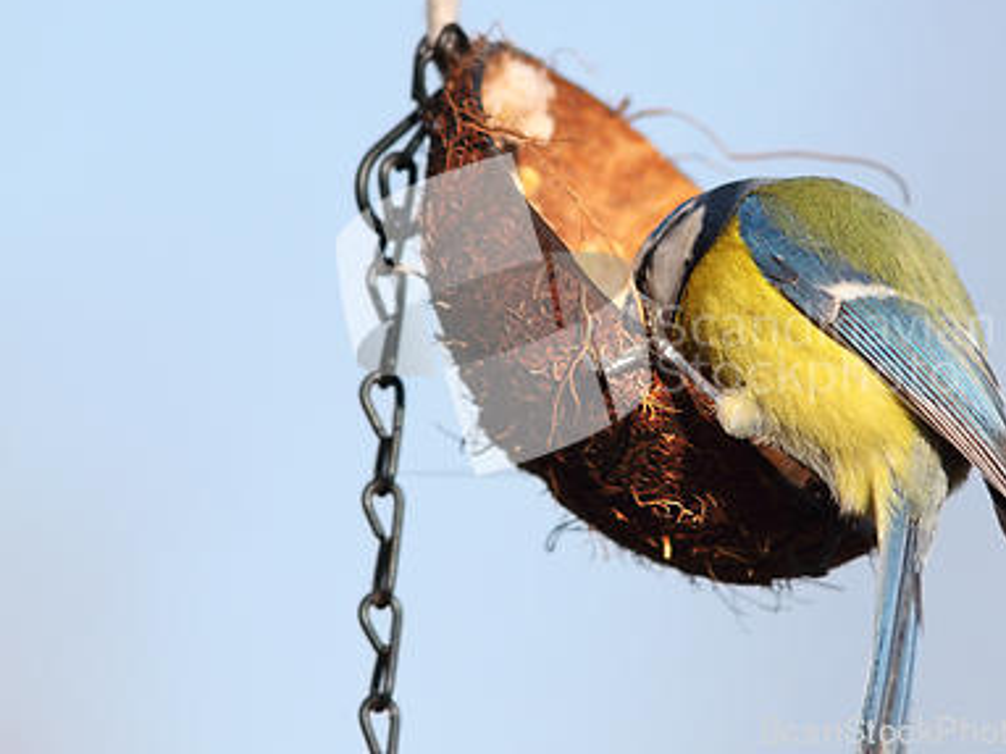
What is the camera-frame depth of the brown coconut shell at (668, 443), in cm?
241.8
